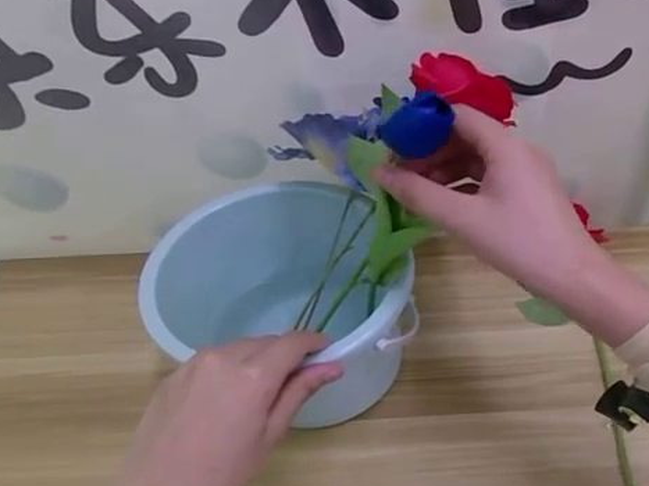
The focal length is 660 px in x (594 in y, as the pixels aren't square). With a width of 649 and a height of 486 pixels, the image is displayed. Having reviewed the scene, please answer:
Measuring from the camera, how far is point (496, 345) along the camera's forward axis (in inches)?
23.82

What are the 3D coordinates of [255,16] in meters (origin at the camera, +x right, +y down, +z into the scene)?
(-0.044, -0.172, 0.496)

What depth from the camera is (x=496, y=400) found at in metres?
0.562

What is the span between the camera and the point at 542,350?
59.3cm

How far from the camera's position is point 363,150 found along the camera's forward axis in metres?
0.487

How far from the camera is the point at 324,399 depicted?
563 millimetres

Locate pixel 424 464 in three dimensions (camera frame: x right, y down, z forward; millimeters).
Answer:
(81, 202, 532)

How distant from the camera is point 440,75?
0.426 metres

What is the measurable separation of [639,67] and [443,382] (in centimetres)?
33.6

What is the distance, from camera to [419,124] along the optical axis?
0.353 meters

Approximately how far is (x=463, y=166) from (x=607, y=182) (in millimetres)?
270

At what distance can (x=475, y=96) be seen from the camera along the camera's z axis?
0.409 meters

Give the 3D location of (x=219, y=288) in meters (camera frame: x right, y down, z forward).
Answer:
(-0.084, 0.042, 0.572)

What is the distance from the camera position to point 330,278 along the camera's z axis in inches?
21.09
